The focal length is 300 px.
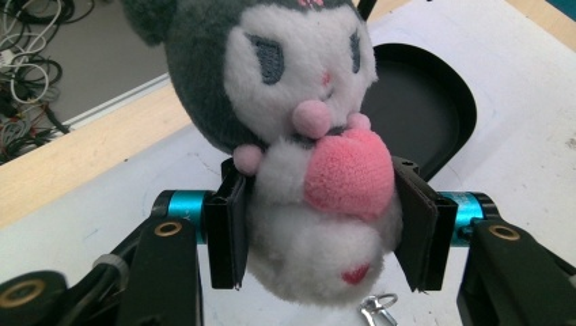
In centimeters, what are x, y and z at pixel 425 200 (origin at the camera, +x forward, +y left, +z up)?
(7.2, -3.4, -1.0)

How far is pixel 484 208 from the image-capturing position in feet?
0.256

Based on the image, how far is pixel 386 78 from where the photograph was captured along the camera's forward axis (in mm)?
367

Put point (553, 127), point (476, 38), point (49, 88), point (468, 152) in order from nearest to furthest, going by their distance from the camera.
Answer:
point (468, 152), point (553, 127), point (476, 38), point (49, 88)

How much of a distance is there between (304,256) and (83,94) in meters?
1.204

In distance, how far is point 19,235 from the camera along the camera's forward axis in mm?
245

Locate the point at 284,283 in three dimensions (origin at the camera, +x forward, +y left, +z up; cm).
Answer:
(7.9, 0.1, -3.3)

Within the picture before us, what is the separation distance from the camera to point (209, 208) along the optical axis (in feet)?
0.241

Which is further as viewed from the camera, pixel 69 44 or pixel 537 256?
pixel 69 44

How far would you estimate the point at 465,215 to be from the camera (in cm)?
7.6

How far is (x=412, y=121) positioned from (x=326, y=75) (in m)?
0.316

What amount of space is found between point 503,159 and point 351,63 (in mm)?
366

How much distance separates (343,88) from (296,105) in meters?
0.012

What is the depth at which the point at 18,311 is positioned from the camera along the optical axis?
48mm

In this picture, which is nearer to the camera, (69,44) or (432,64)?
(432,64)

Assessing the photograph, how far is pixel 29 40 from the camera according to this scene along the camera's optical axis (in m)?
1.064

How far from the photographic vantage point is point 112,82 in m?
1.047
